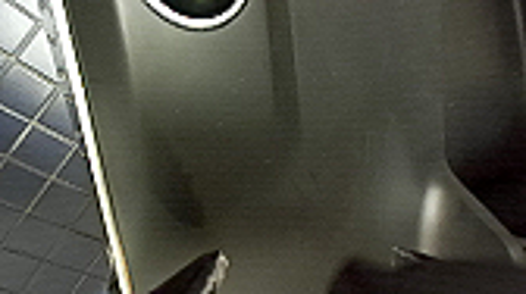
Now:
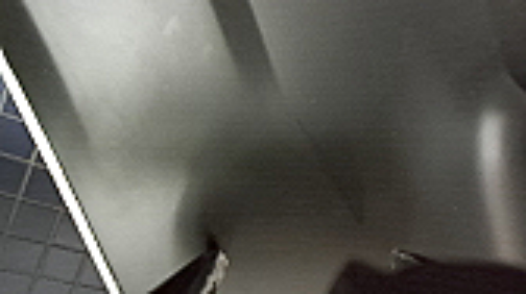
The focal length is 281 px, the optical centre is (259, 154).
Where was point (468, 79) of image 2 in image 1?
[422, 158]
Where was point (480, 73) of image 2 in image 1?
[430, 155]
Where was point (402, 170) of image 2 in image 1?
[370, 217]
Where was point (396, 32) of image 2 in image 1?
[385, 114]
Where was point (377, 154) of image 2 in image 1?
[356, 202]
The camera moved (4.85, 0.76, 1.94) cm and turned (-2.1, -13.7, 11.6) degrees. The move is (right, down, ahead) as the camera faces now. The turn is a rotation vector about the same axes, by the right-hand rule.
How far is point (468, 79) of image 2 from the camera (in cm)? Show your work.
In image 1: (422, 158)
Lens distortion: small
With the camera's turn undone = (422, 158) rotated by (2.1, 13.7, -11.6) degrees = (524, 100)
Parallax in x = 524 − 468 = 56 px
Pixels from centre = 524 − 259 = 265 px
Depth = (focal length × move right − pixels from centre × move ahead) ÷ parallax = (281 × 4.85 − 265 × 1.94) ÷ 56 = (1362.85 − 514.1) ÷ 56 = 848.75 ÷ 56 = 15.2 cm
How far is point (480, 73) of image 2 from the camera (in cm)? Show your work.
In image 1: (430, 155)
Lens distortion: small
With the camera's turn undone = (430, 155) rotated by (2.1, 13.7, -11.6) degrees = (535, 94)
Parallax in x = 535 − 480 = 55 px
Pixels from centre = 535 − 259 = 276 px
Depth = (focal length × move right − pixels from centre × move ahead) ÷ parallax = (281 × 4.85 − 276 × 1.94) ÷ 55 = (1362.85 − 535.44) ÷ 55 = 827.41 ÷ 55 = 15.0 cm
